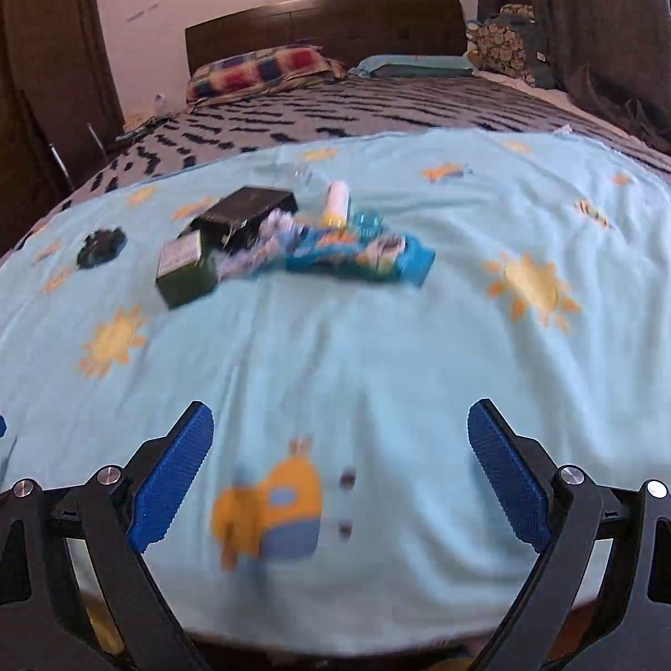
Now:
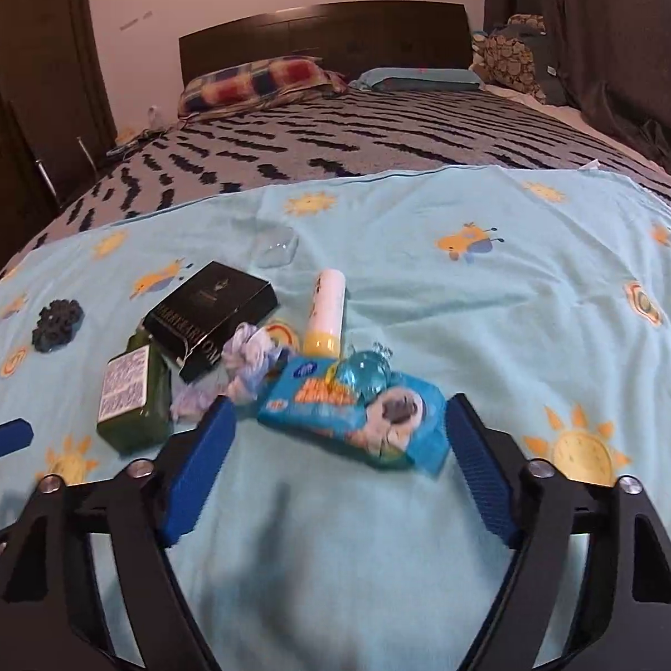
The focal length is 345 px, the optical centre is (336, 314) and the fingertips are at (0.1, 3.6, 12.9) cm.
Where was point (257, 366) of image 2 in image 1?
[287, 229]
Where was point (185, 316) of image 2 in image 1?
[227, 214]
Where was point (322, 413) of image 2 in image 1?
[336, 247]
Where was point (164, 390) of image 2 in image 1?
[211, 260]
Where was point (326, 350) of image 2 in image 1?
[336, 224]
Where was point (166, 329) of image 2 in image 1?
[212, 222]
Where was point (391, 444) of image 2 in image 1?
[384, 259]
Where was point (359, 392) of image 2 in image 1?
[361, 235]
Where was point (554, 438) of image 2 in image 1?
[505, 264]
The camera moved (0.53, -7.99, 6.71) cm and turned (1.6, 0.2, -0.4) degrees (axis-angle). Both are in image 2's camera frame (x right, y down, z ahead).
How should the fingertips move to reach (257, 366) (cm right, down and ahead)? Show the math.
In image 1: (287, 229)
Lens distortion: small
Without the rotation = (287, 229) rotated by (-1.6, -0.2, 0.4) degrees = (287, 239)
Parallax in y = 239 - 366 = -127 px
Pixels from centre = 239 - 314 = -75 px
Depth = (focal length * move down - pixels from centre * move ahead) / parallax = (345 * (-7.99) - (-75) * 6.71) / (-127) = (-2756.55 - (-503.25)) / (-127) = -2253.3 / (-127) = 17.7 cm
Right of the camera ≈ -4.2 cm
Down from the camera ≈ 2.8 cm
Offset = (right, down, depth) - fingertips = (-4.2, 2.8, 17.7) - (0.1, 3.6, 12.9) = (-4.3, -0.8, 4.8) cm
Between the fingers? no
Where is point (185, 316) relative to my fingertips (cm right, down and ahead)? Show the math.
In image 1: (227, 214)
Lens distortion: too large to triangulate
Depth ≈ 21.3 cm
Right of the camera ≈ -10.0 cm
Down from the camera ≈ 0.2 cm
Offset = (right, down, depth) - fingertips = (-10.0, 0.2, 21.3) - (0.1, 3.6, 12.9) = (-10.1, -3.4, 8.4) cm
Between the fingers? no
